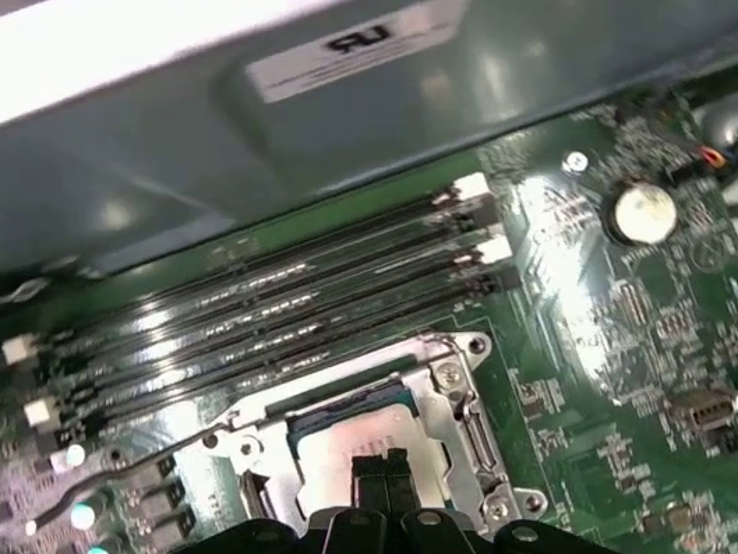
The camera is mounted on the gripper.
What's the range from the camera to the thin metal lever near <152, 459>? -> About 17.9 cm
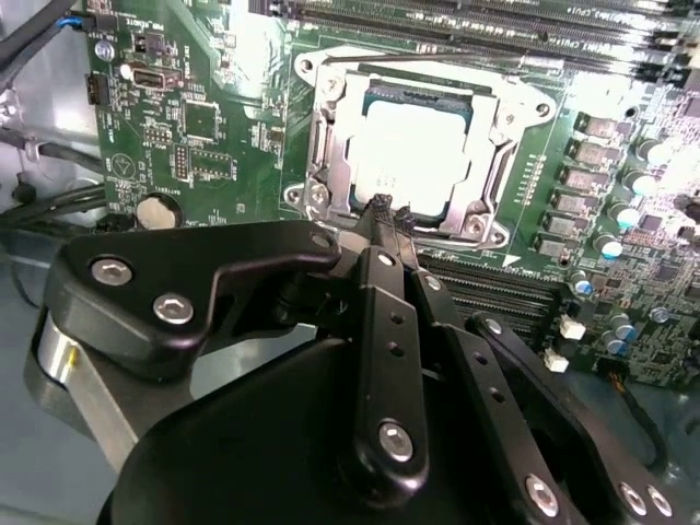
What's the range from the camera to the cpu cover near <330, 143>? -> About 18.0 cm
